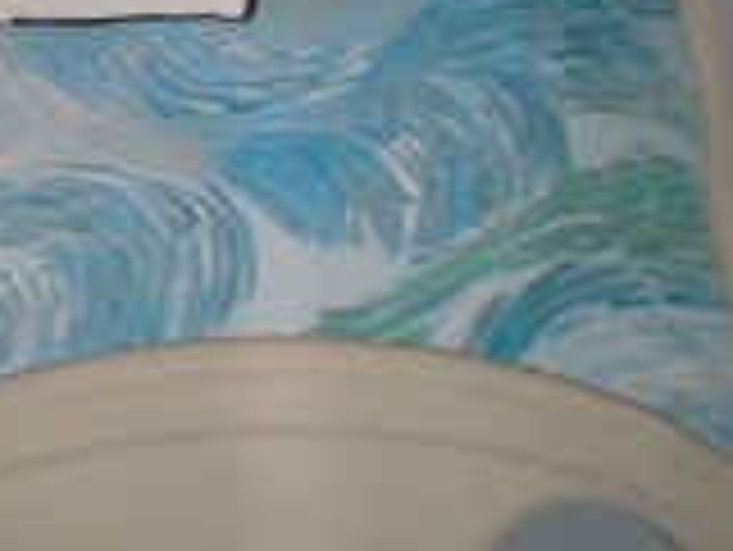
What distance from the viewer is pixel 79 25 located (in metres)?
0.073

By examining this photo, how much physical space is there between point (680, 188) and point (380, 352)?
0.081 feet

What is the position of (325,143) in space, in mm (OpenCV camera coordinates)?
(-3, -9, 71)

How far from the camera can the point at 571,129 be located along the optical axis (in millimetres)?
74

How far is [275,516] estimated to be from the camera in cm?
6.2

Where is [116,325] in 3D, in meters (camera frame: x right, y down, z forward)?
(-0.017, 0.003, 0.064)

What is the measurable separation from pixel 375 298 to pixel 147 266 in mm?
15

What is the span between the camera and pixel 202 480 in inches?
2.44

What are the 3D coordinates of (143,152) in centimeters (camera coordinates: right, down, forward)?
(-1.6, -0.9, 6.9)

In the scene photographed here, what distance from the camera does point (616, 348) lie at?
70 mm

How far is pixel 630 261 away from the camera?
72 mm

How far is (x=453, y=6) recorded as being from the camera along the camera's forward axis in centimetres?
7.7

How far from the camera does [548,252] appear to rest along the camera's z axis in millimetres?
71

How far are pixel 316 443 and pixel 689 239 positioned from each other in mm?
30

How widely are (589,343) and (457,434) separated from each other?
11 mm

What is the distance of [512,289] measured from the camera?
6.9 cm

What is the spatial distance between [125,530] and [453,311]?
0.026m

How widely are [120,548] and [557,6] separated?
50 mm
